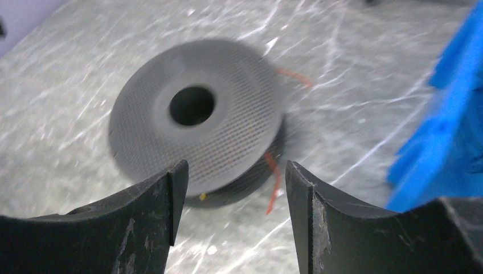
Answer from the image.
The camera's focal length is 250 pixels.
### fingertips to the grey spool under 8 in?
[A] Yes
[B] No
[A]

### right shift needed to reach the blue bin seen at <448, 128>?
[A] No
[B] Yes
[B]

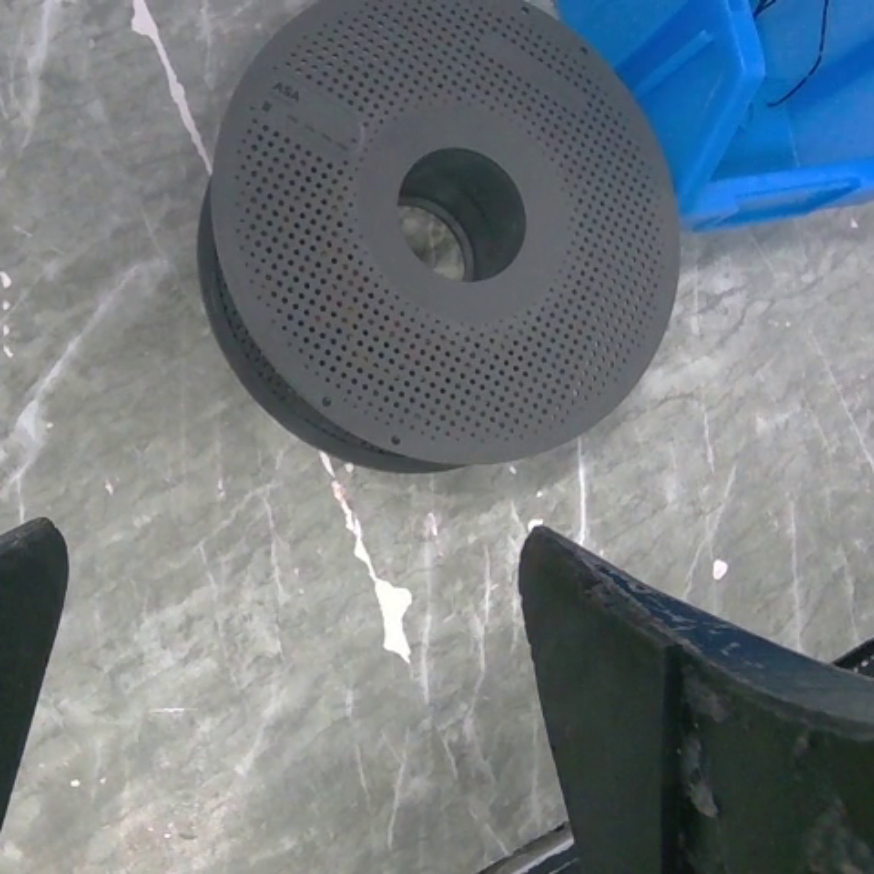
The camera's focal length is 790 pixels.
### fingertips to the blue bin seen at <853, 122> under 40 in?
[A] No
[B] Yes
[B]

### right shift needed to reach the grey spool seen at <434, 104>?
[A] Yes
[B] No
[A]

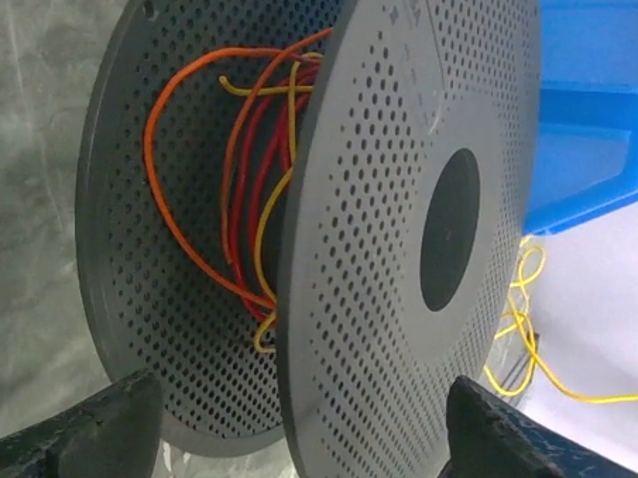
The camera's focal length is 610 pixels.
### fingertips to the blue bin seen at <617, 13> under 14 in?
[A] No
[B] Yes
[B]

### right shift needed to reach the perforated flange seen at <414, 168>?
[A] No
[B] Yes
[B]

